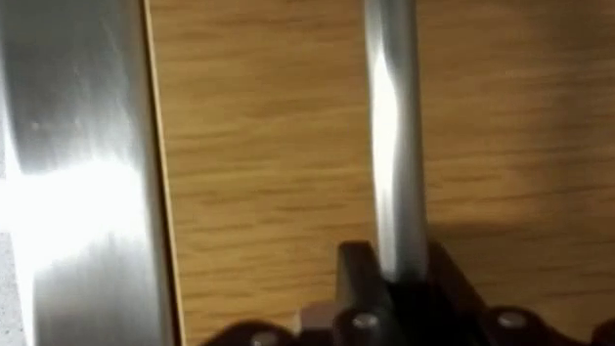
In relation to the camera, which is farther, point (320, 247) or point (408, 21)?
point (320, 247)

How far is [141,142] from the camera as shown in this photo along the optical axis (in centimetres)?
17.5

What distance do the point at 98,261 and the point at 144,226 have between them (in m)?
0.01

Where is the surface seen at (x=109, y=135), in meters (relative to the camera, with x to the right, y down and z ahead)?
(-0.049, -0.009, 0.174)

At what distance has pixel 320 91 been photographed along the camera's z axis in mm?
173

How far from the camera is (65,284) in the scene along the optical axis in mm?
174

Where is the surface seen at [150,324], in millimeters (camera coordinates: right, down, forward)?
(-40, 38, 177)

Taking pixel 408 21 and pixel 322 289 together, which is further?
pixel 322 289

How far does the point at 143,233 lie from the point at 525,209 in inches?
3.65

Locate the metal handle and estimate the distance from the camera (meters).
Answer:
[393, 82], 0.140 meters

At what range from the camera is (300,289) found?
0.583 ft

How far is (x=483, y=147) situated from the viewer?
17.3 centimetres

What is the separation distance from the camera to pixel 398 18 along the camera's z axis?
0.458 feet

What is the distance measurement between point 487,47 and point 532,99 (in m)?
0.02

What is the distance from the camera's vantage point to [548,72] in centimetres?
17.3

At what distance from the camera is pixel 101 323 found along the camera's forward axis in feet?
0.58

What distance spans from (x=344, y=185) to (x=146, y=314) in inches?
2.34
